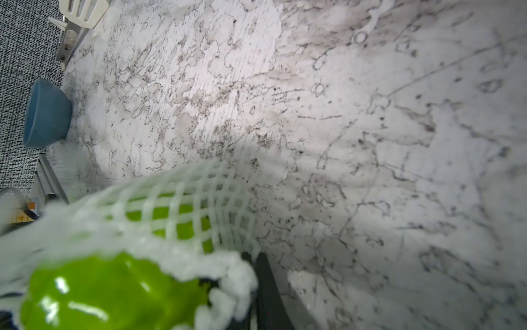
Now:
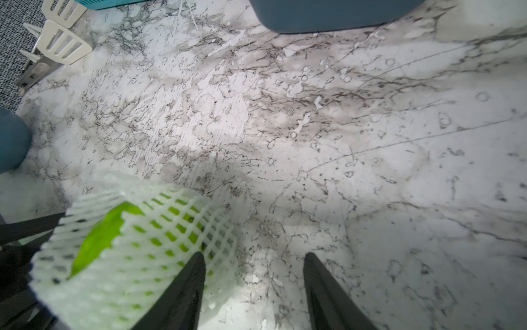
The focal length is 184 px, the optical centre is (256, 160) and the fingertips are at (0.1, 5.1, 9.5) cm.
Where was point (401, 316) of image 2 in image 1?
out of view
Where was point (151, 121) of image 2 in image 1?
[163, 68]
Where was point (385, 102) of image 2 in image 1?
out of view
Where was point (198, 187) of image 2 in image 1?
[216, 139]
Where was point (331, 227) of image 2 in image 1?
[442, 191]
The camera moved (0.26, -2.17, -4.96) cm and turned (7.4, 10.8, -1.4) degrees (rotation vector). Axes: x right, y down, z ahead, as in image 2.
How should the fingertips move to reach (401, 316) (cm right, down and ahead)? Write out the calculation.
In image 1: out of view, so can't triangulate
Estimated depth ≈ 10.2 cm
Right of the camera ≈ 8.0 cm
Down from the camera ≈ 8.1 cm
From the fingertips = (right, down, depth) - fingertips = (8.0, 8.1, 10.2) - (0.1, 5.1, 9.5) = (7.9, 3.0, 0.7) cm
Between the fingers? no
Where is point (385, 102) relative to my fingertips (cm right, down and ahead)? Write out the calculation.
In image 1: out of view, so can't triangulate
Estimated depth ≈ 13.1 cm
Right of the camera ≈ 9.2 cm
Down from the camera ≈ -3.8 cm
From the fingertips = (right, down, depth) - fingertips = (9.2, -3.8, 13.1) - (0.1, 5.1, 9.5) = (9.1, -8.9, 3.6) cm
Between the fingers? no
